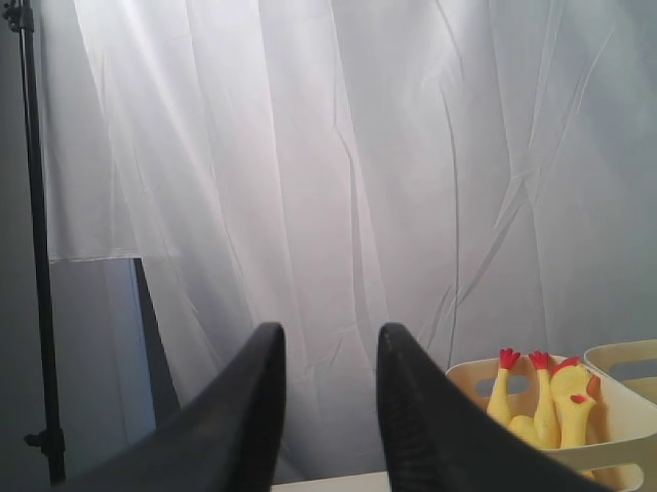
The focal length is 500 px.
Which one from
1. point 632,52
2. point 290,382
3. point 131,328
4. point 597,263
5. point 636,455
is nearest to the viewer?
point 636,455

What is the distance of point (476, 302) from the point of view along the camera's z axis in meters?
0.832

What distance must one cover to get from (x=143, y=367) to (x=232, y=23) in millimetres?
712

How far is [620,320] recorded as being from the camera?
83.1cm

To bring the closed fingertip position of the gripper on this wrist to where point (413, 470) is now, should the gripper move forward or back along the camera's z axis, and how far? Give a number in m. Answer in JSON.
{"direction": "back", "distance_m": 0.041}

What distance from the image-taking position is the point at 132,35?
2.758 ft

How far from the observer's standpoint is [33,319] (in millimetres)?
856

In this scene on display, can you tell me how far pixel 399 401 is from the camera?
9.0 centimetres

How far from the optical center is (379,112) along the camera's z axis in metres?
0.795

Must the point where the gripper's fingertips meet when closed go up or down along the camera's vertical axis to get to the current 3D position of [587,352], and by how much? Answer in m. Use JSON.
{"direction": "down", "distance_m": 0.150}

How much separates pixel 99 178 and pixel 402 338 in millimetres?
903

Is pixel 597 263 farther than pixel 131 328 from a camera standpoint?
No

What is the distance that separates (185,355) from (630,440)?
2.429ft

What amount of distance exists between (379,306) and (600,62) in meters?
0.504

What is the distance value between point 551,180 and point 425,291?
0.863ft

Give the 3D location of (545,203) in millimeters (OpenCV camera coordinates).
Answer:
(344, -30, 801)

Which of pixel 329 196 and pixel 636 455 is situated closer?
pixel 636 455

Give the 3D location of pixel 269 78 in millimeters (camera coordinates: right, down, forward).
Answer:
(-92, -230, 807)

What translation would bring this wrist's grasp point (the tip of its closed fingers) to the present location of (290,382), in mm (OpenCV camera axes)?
(-67, 253, 779)

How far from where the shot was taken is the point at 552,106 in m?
0.776

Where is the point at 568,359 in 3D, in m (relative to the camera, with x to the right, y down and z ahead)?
(0.313, 0.178, 0.663)

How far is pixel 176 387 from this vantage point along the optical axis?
0.984 m

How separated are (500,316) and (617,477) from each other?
35.4cm

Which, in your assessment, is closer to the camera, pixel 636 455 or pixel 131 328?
pixel 636 455

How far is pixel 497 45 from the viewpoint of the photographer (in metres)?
0.767

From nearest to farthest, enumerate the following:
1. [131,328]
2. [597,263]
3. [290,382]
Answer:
[597,263] < [290,382] < [131,328]

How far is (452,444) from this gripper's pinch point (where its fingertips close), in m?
0.052
